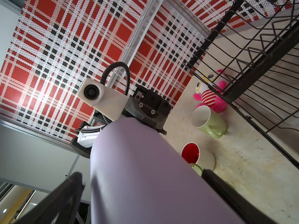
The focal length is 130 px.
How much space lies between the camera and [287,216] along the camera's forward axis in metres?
0.281

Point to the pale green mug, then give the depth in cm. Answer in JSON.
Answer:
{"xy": [208, 122], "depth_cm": 42.2}

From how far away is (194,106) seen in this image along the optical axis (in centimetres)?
67.6

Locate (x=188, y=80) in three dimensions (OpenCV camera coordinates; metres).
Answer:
(0.267, -0.208, 0.896)

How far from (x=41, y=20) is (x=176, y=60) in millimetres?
771

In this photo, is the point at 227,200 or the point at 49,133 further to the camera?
the point at 49,133

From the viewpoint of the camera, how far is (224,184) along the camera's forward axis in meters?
0.081

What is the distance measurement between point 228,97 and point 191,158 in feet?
1.081

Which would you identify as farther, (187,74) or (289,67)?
(187,74)

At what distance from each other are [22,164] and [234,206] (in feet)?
3.884

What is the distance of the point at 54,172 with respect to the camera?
0.862 metres

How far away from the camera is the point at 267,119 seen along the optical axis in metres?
0.369

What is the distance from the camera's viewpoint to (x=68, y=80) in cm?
70.2

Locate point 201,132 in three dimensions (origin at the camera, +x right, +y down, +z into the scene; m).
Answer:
(0.222, 0.082, 0.562)

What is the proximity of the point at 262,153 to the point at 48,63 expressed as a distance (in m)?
0.977

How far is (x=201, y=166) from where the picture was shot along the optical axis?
0.418 metres

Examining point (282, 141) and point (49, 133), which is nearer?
point (282, 141)

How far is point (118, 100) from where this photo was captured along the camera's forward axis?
0.650ft
